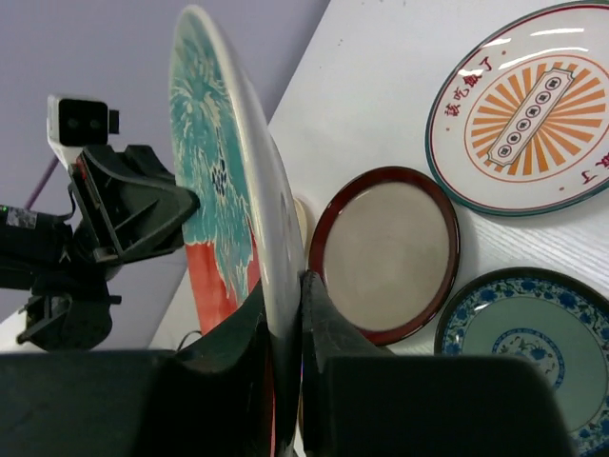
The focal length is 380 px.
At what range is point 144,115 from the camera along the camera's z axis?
607mm

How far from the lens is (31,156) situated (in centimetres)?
55.6

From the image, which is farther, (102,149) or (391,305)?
(391,305)

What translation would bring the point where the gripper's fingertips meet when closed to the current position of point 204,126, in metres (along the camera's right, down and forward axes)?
(-0.051, -0.077, 0.058)

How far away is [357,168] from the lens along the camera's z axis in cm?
49.6

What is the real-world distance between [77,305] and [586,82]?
0.501 meters

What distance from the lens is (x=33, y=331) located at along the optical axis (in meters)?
0.352

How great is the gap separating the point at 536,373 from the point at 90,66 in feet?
2.154

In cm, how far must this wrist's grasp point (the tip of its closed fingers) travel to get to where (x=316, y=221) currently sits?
38.1

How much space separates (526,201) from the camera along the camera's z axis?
1.089 ft

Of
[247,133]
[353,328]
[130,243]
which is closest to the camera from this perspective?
[353,328]

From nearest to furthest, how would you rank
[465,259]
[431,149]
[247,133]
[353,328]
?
1. [353,328]
2. [247,133]
3. [465,259]
4. [431,149]

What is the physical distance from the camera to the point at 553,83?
33.9 centimetres

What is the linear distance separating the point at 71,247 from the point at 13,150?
31.8 cm

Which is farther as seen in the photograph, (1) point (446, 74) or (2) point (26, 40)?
(2) point (26, 40)

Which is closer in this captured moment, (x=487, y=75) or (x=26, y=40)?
(x=487, y=75)

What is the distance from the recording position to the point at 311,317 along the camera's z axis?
96 mm

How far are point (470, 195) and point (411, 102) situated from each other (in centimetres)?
15.5

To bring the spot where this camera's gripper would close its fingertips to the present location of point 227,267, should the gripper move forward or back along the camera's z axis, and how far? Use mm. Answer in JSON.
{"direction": "forward", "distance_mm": 70}

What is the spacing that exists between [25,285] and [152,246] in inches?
5.87

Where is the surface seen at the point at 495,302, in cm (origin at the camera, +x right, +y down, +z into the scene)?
(16.7, 6.3, 33.1)

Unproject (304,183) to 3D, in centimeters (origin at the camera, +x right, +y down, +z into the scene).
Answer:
(-0.2, -7.2, 56.9)

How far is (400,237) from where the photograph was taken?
41.6 centimetres

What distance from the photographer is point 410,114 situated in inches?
17.79

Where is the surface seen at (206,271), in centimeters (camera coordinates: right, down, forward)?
(-6.9, 2.8, 25.9)

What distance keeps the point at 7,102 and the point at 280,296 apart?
0.611m

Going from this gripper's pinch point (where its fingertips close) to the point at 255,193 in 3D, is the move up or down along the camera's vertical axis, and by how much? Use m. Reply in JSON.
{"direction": "up", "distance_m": 0.030}
